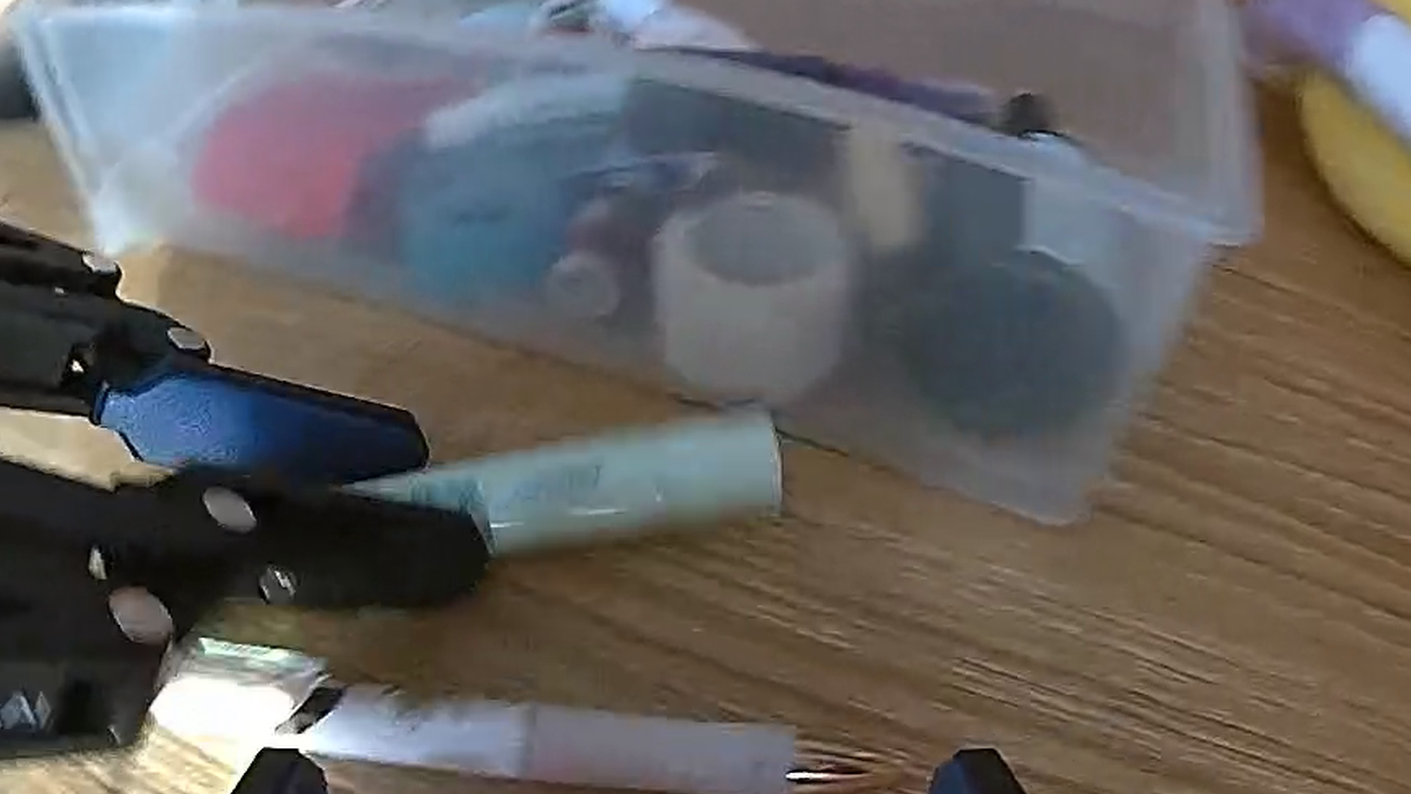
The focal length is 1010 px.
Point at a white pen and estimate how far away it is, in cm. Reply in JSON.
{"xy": [577, 746], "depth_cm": 14.4}
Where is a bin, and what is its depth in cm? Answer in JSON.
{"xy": [1026, 344], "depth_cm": 14.3}
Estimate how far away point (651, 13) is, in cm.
26.3
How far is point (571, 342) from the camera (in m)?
0.20
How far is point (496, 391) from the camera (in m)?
0.20
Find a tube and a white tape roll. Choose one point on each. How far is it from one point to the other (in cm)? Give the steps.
Tube: pixel (626, 477), depth: about 16.5 cm
White tape roll: pixel (748, 290), depth: about 16.3 cm
Offset across the image: about 3.7 cm
Depth offset = 16.5 - 16.3 = 0.2 cm
Straight-line distance = sqrt(offset across the image^2 + depth offset^2) = sqrt(3.7^2 + 0.2^2) = 3.7 cm
